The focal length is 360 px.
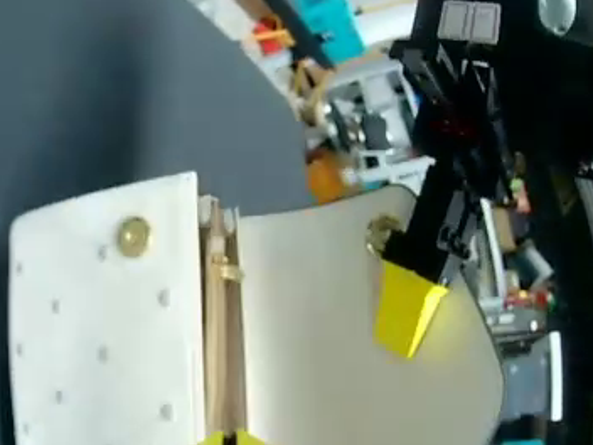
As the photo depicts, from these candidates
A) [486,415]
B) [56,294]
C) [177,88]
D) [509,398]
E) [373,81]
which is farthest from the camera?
[373,81]

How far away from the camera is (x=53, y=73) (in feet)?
0.816

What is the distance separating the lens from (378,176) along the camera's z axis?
2.988m

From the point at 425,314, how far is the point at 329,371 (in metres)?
0.055

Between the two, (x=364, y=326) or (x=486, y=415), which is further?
(x=364, y=326)

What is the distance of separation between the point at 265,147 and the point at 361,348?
492mm

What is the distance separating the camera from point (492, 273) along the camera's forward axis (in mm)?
2417

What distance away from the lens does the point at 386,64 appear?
3.320m

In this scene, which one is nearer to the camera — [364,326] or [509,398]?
[364,326]

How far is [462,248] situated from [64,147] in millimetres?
292

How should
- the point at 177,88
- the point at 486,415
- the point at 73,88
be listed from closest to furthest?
1. the point at 486,415
2. the point at 73,88
3. the point at 177,88

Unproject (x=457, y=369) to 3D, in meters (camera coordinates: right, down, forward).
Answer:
(0.073, 0.059, 0.135)

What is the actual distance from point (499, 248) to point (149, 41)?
2.652m

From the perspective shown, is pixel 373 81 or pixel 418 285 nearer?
pixel 418 285

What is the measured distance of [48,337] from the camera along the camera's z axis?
141 mm

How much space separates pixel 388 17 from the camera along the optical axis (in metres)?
3.029

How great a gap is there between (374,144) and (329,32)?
3.266 feet

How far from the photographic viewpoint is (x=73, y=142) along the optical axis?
0.260m

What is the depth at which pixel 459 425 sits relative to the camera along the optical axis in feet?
0.421

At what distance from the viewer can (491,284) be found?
240.6 cm

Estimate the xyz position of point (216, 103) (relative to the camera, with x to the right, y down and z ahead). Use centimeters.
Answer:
(-10.8, -17.6, 49.2)

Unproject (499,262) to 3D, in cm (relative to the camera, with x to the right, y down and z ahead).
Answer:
(150.8, 20.4, 232.9)
